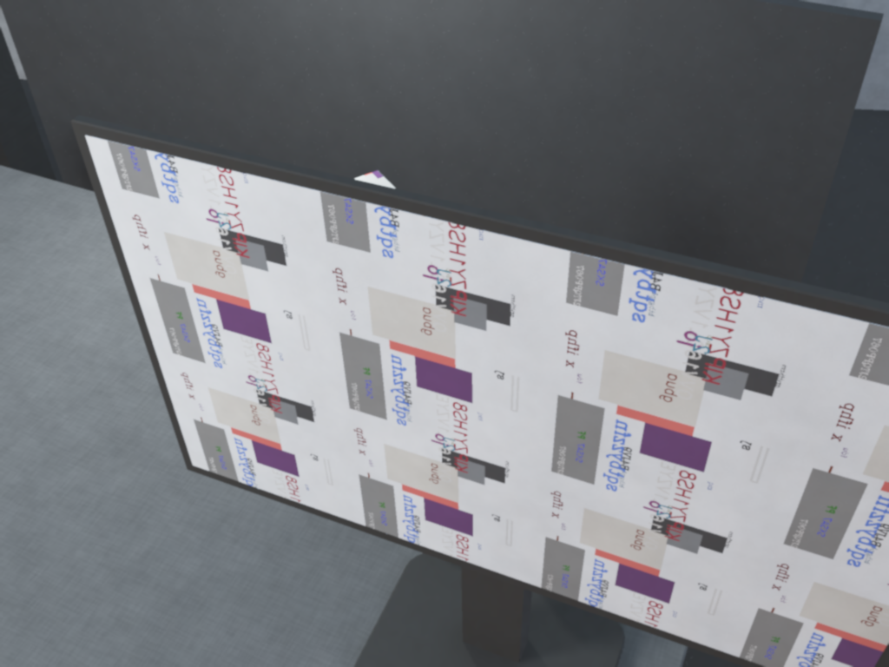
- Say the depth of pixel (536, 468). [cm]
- 65.1 cm
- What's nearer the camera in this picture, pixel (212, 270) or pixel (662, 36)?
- pixel (212, 270)
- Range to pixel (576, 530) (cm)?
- 67.8 cm
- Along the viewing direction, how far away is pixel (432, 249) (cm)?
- 55.5 cm
